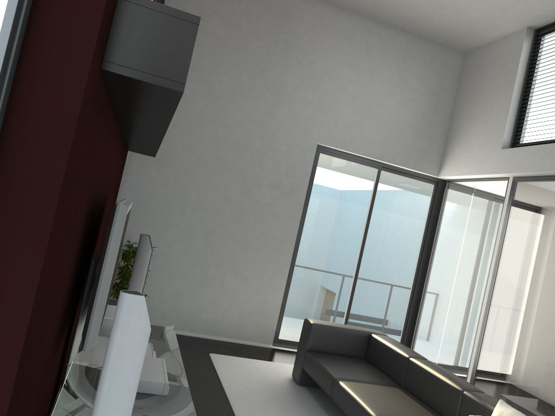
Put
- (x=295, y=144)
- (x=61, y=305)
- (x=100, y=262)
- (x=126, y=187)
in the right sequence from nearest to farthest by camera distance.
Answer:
(x=61, y=305), (x=100, y=262), (x=126, y=187), (x=295, y=144)

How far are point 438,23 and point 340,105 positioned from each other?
1.60 metres

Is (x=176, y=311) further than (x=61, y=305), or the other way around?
(x=176, y=311)

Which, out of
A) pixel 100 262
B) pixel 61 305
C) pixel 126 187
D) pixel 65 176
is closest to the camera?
pixel 65 176

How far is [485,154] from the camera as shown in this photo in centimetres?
590

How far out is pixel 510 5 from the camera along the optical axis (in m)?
5.33

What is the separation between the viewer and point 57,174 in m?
1.49

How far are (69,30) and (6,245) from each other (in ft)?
2.25

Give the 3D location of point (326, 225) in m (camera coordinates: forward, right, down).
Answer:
(6.42, 0.65, 0.24)

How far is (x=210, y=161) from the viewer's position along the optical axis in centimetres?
586

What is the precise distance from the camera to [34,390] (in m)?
2.03

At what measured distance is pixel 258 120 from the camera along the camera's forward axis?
237 inches

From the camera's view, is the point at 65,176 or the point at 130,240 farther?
the point at 130,240

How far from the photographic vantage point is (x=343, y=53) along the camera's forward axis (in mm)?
6293

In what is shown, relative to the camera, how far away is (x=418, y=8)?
5.85m

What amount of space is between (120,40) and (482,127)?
17.6 feet

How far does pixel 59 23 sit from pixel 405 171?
5.78m

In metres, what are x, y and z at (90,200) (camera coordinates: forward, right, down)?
(2.51, -0.98, -0.04)

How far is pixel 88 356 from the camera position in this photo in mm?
3202

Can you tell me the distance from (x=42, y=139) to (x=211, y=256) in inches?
177

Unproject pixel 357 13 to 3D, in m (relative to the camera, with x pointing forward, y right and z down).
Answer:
(6.33, 1.06, -2.56)

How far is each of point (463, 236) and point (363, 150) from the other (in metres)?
1.69
